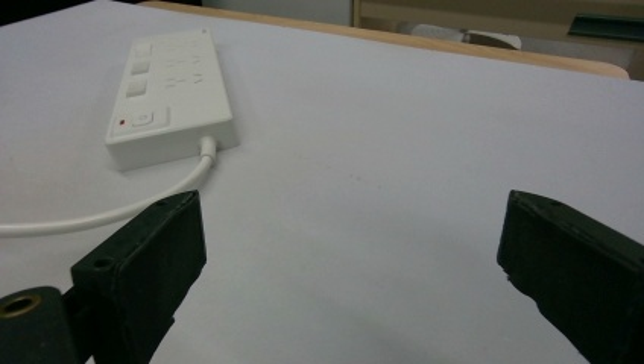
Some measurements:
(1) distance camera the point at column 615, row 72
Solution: 0.37 m
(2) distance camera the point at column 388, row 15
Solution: 1.41 m
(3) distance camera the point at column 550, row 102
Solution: 0.28 m
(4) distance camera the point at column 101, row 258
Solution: 0.06 m
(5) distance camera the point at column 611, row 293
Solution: 0.06 m
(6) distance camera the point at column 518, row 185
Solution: 0.21 m
